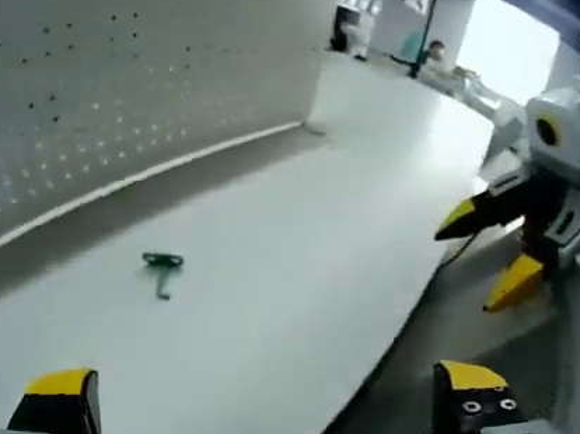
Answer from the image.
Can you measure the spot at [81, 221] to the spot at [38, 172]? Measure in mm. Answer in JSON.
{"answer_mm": 85}

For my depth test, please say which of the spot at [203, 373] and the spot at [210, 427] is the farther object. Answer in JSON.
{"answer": "spot at [203, 373]"}

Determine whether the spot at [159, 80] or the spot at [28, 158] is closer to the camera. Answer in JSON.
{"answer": "spot at [28, 158]"}

